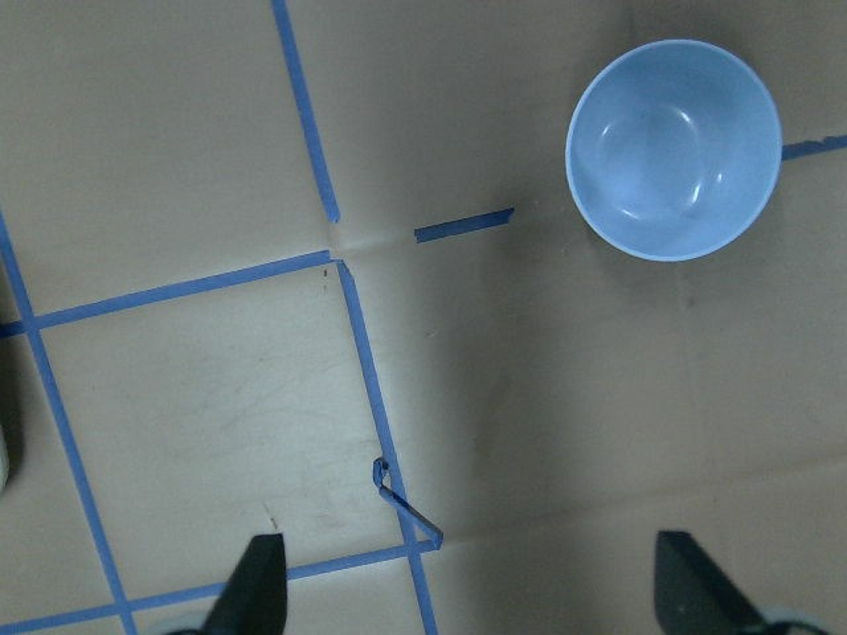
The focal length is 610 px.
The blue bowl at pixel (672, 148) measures 13.3 centimetres across.
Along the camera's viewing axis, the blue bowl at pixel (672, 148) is 42.6 centimetres out.
